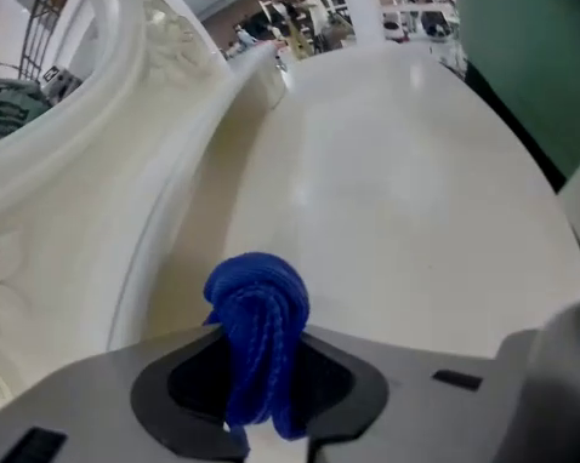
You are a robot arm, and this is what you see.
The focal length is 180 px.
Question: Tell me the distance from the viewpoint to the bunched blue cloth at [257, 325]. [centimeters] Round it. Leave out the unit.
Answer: 8

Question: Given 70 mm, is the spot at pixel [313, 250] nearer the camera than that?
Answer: nope

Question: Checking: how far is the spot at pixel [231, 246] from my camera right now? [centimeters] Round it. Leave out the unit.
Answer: 17

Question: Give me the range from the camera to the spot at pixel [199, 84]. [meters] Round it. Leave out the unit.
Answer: 0.24

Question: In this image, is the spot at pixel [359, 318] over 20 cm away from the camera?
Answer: nope

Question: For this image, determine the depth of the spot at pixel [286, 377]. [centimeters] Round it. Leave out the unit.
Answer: 8

